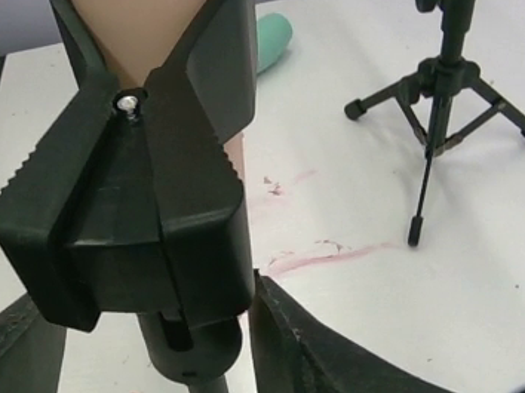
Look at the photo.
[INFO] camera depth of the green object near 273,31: 593 millimeters
